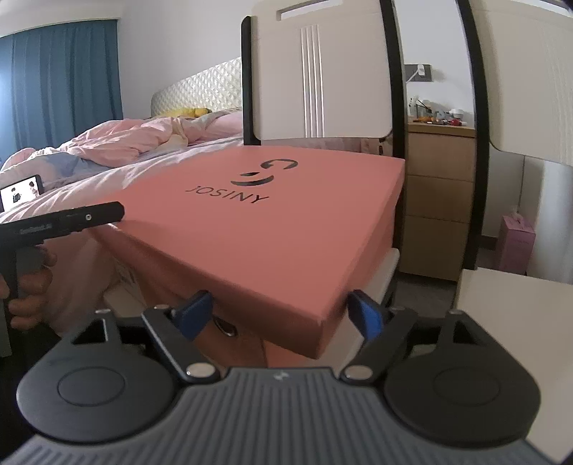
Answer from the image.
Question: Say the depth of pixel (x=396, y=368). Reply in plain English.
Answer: Pixel (x=396, y=368) is at a depth of 2.1 in.

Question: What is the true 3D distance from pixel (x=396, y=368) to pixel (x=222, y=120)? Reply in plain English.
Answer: In the real scene, pixel (x=396, y=368) and pixel (x=222, y=120) are separated by 50.1 in, point to point.

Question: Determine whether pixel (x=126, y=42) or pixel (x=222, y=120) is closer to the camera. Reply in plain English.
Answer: Comparing pixel (x=126, y=42) with pixel (x=222, y=120), the nearer to the camera is pixel (x=222, y=120).

